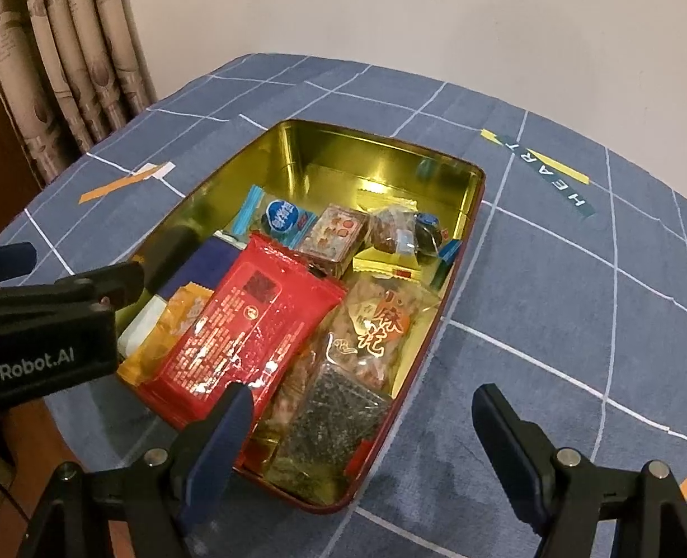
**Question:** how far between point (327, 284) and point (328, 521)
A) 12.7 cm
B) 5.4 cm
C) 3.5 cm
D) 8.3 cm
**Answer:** A

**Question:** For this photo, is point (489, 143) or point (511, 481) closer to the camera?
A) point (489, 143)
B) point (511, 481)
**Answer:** B

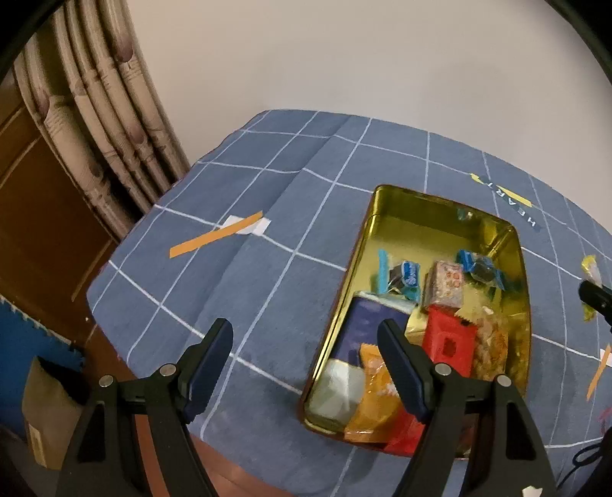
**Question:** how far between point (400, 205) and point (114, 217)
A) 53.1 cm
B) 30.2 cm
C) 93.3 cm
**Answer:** C

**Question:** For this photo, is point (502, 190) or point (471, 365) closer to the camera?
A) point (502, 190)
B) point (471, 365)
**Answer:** B

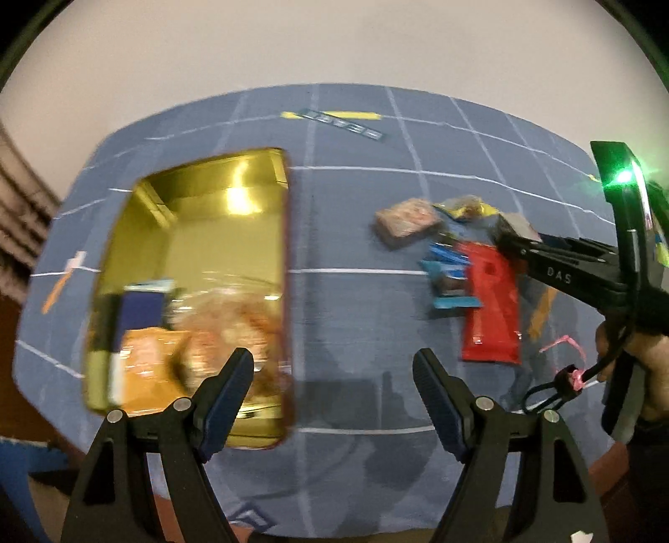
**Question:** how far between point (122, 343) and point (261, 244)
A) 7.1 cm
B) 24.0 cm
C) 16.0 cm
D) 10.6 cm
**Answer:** C

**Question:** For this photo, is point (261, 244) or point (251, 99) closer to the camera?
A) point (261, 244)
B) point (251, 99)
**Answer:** A

